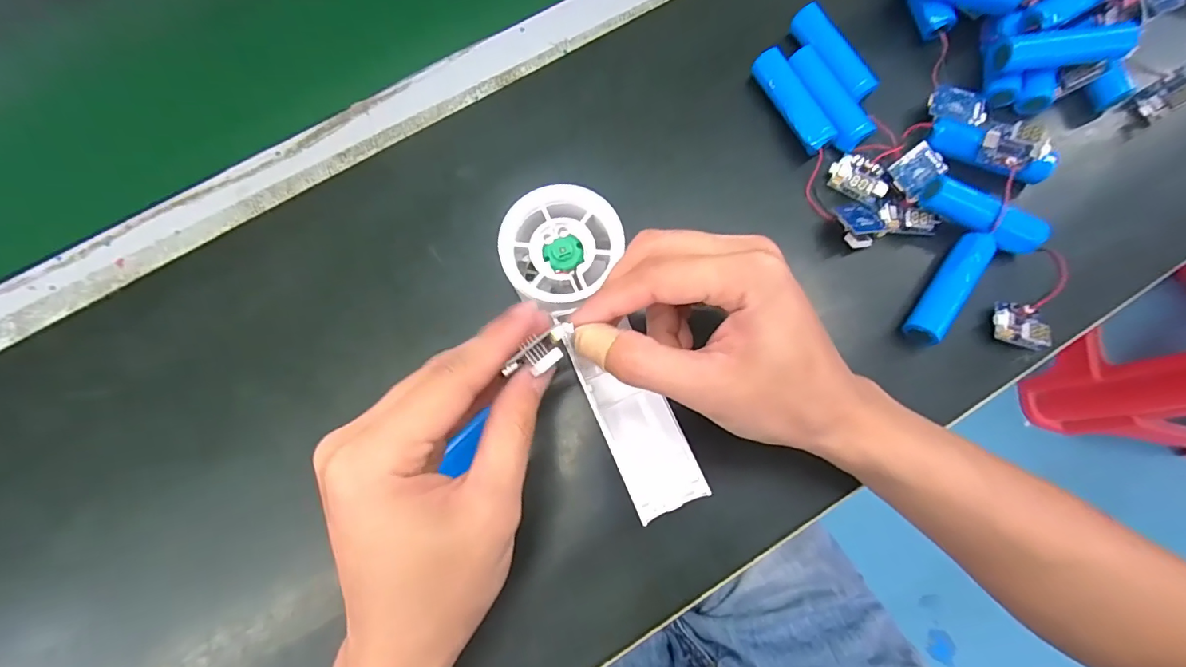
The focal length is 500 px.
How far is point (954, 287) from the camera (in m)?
0.26
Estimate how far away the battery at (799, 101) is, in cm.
29.8
